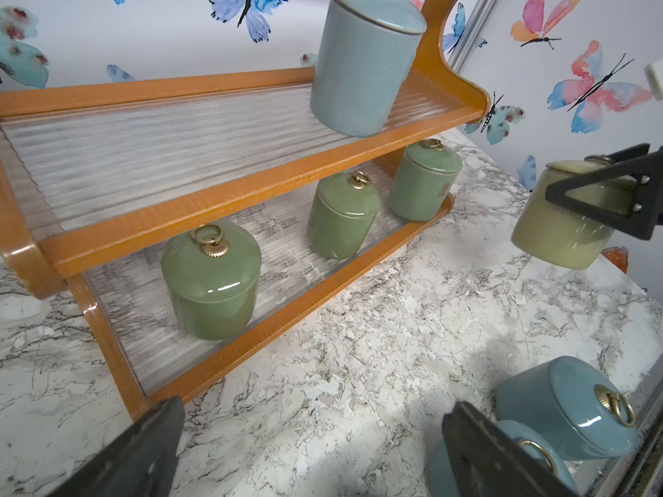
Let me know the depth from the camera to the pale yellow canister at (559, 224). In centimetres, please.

roughly 30 cm

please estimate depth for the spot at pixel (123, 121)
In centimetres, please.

roughly 19 cm

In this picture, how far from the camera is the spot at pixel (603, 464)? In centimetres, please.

roughly 32 cm

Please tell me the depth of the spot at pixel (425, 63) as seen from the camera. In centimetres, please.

roughly 41 cm

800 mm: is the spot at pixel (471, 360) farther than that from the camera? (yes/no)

no

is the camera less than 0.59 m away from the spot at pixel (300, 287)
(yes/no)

yes

